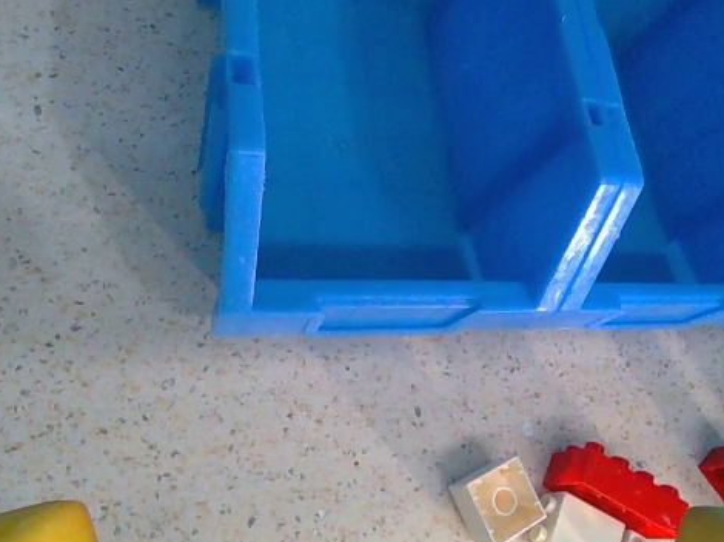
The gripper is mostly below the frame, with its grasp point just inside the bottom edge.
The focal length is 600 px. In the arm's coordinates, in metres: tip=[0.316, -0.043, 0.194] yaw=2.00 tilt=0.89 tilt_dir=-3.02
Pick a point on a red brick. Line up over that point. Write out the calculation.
Red brick: at (613, 488)
Spot straight below the gripper: (233, 539)
Gap right in the picture ≈ 0.176 m
Gap up in the picture ≈ 0.025 m
Picture right, in the arm's axes = (cos(yaw), sin(yaw)) = (cos(2.00), sin(2.00)) = (-0.416, 0.909)
Picture up, in the arm's axes = (-sin(yaw), cos(yaw)) = (-0.909, -0.416)
Move = gap right × picture right + gap up × picture up = 0.176 × (-0.416, 0.909) + 0.025 × (-0.909, -0.416) = (-0.096, 0.150) m
Goal = tip + move = (0.316, -0.043) + (-0.096, 0.150) = (0.220, 0.107) m
Length of the move = √((-0.096)² + 0.150²) = 0.178 m
Lined up before moving (within 0.02 m)? 0.178 ≥ 0.02, so no
